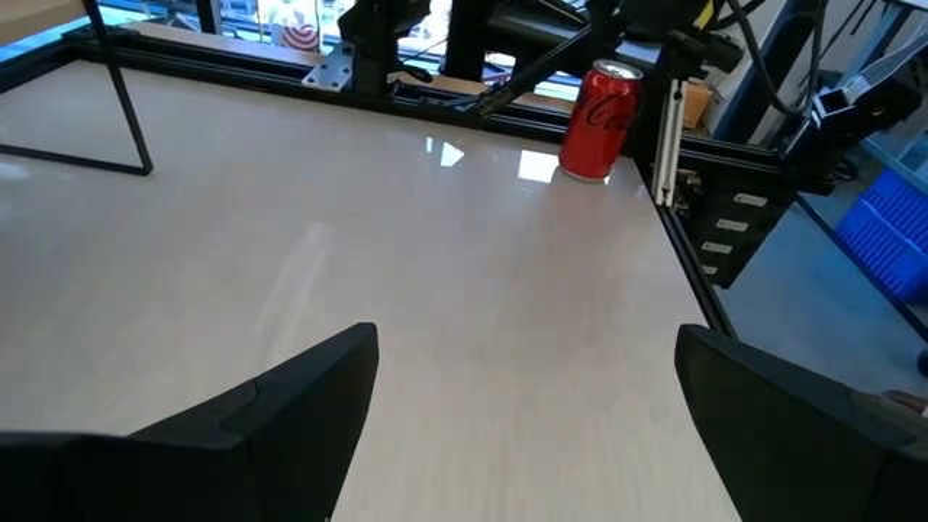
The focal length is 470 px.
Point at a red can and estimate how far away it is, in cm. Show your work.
Position in the image: (606, 100)
Opposite edges: (580, 179), (621, 62)
Span in pixels = √((621 − 580)² + (179 − 62)²) = 124 px
Actual span ≈ 13.4 cm
Distance from the camera = focal length × actual span / span in pixels = 470 × 13.4 / 124 = 50.8 cm
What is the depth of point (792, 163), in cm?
65.5
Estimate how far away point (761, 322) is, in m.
1.79
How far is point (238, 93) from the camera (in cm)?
57.8
